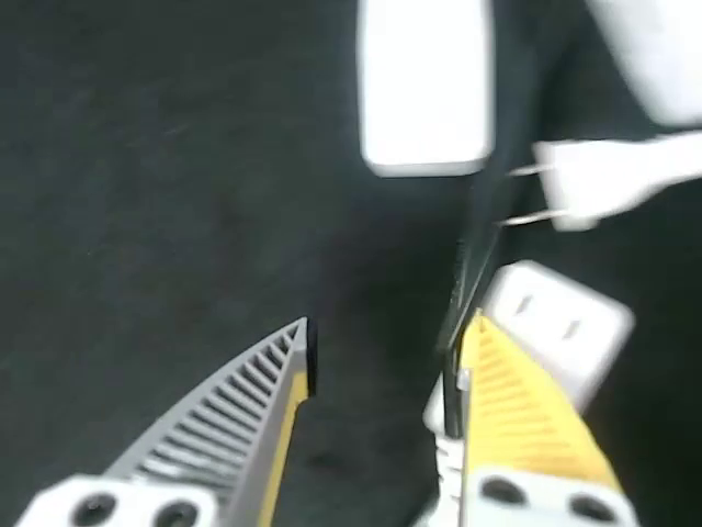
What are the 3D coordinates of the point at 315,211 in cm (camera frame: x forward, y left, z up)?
(14.8, 0.7, 1.4)

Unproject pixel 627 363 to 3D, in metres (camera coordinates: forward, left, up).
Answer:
(0.134, -0.077, -0.029)

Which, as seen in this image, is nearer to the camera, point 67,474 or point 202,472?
point 202,472

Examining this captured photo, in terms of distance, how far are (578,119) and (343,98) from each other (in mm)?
65

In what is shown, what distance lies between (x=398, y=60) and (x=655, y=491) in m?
0.132

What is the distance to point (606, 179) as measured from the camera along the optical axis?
0.405 ft

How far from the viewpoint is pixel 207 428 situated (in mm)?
90

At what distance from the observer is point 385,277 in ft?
0.474

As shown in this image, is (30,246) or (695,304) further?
(30,246)

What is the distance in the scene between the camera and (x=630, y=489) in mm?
135

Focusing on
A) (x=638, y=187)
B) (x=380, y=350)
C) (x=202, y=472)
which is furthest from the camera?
(x=380, y=350)

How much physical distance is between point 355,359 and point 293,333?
0.103 ft

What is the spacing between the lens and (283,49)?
0.498ft

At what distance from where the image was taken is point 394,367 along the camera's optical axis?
5.68 inches

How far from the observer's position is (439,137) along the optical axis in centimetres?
12.4

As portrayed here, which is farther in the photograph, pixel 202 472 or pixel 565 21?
pixel 565 21

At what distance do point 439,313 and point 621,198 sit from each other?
0.054 m

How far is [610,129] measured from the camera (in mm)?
134

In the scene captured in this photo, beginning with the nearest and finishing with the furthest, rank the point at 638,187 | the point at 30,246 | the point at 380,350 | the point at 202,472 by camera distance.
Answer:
the point at 202,472
the point at 638,187
the point at 380,350
the point at 30,246

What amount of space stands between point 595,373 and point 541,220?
1.69 inches

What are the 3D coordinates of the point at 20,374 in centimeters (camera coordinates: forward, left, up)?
(16.5, 10.5, -3.9)

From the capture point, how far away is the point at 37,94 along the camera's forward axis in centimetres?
16.6

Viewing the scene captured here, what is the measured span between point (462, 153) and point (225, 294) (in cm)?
8.0
